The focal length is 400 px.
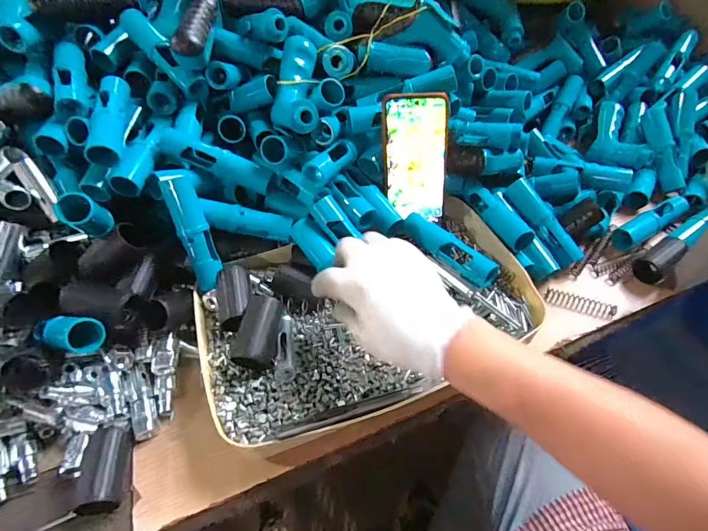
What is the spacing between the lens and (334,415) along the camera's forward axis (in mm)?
337

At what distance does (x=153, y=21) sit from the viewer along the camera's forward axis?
0.496 meters

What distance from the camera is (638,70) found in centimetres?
60.8

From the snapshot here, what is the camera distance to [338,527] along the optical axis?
81.4 cm

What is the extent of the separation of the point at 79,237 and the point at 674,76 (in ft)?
2.790

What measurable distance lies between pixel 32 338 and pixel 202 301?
0.153 m

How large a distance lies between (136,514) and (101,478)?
43mm

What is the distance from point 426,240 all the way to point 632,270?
0.842 ft

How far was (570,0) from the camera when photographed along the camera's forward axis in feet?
1.921

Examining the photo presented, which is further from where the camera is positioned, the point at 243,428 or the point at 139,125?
the point at 139,125

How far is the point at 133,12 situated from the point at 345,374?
1.544 ft

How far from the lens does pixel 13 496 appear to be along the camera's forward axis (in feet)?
1.212

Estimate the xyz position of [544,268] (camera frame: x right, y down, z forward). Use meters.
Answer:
(0.222, 0.004, 0.443)

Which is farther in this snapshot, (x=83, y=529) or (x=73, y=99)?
(x=73, y=99)

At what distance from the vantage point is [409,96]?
432 mm

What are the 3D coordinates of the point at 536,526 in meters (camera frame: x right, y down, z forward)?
(0.200, 0.284, 0.419)

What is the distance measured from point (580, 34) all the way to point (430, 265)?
22.59 inches

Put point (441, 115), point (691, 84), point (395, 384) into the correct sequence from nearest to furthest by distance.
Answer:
point (395, 384), point (441, 115), point (691, 84)

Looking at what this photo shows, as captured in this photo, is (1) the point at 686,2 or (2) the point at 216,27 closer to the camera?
(2) the point at 216,27

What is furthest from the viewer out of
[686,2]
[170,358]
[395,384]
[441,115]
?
[686,2]

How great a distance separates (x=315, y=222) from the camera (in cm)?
43.0

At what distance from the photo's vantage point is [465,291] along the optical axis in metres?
0.417

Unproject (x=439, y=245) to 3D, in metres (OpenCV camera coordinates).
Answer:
(0.096, -0.022, 0.433)
